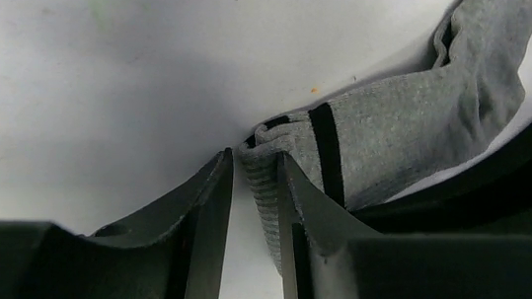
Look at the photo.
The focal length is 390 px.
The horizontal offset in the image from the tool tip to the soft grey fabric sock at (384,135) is 6.0 cm to the right.
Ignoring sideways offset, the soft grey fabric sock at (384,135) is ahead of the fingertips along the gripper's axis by 2.7 cm.
